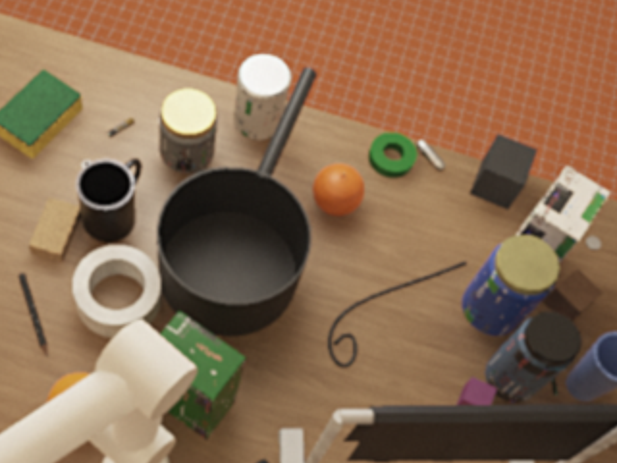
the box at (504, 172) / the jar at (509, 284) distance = 0.22 m
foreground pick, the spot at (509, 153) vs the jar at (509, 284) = the jar at (509, 284)
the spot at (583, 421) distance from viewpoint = 0.87 m
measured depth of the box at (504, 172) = 1.32 m
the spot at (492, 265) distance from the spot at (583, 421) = 0.34 m
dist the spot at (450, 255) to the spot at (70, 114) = 0.59 m
